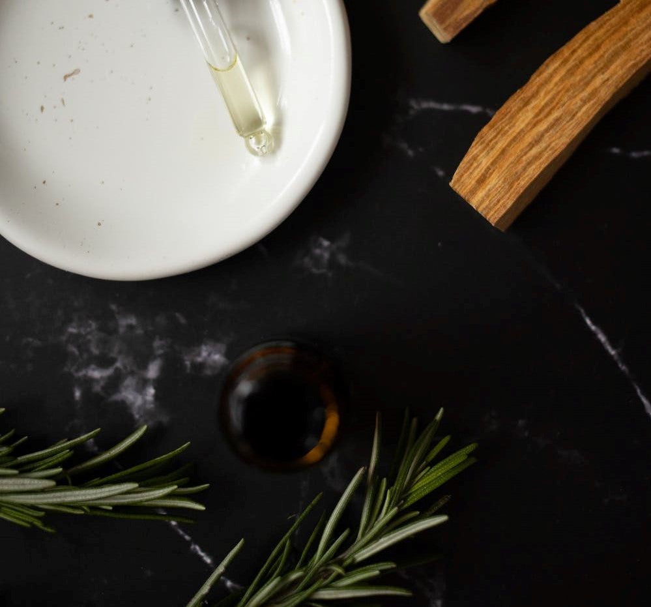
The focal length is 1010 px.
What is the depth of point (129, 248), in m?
0.256
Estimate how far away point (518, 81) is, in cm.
25.4
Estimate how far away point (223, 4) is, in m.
0.250
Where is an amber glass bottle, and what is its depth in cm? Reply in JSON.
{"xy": [282, 404], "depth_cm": 23.7}
